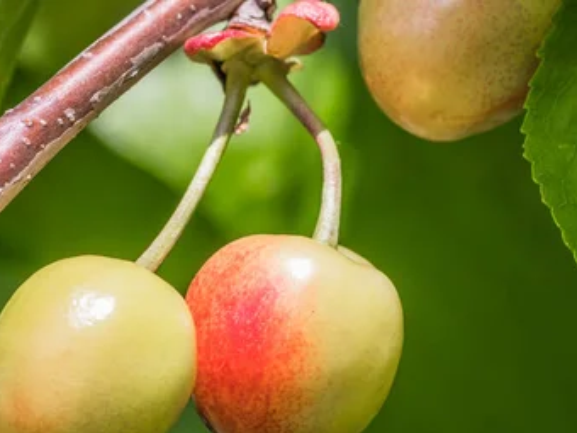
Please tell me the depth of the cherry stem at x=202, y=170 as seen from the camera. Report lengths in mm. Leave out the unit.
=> 171
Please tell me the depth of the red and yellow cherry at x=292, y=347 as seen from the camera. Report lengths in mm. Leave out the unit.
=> 164
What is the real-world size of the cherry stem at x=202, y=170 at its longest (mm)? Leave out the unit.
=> 19
